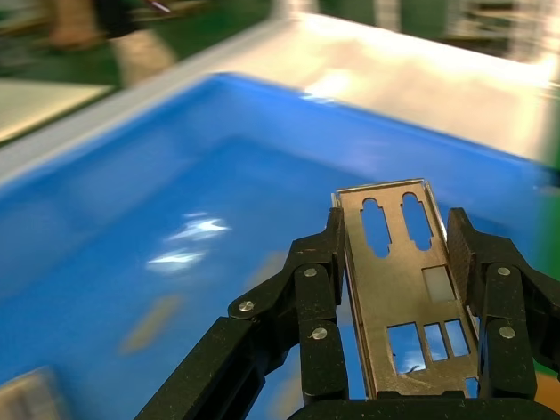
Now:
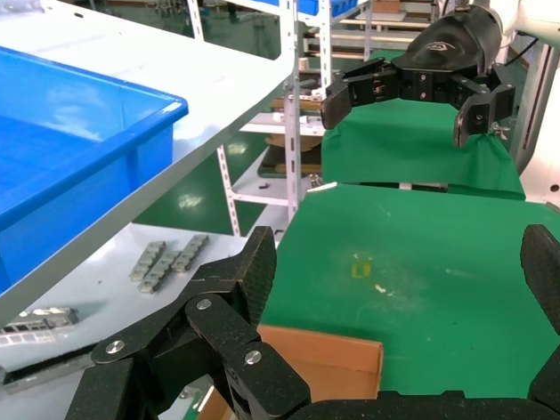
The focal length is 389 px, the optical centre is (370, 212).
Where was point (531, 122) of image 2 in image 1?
out of view
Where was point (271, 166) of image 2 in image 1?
hidden
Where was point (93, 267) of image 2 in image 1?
hidden
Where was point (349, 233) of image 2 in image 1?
out of view
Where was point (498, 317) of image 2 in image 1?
out of view
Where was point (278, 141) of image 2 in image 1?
hidden
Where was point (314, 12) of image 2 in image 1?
out of view
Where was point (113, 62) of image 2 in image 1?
[386, 78]
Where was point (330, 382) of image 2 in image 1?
out of view
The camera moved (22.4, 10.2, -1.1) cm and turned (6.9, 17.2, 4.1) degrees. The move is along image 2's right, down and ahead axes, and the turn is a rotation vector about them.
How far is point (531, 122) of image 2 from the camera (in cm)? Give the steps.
Same point in image 1: out of view, so can't triangulate
Depth ≈ 184.2 cm
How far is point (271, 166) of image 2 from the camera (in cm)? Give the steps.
Same point in image 1: hidden, so can't triangulate
Depth ≈ 191.3 cm
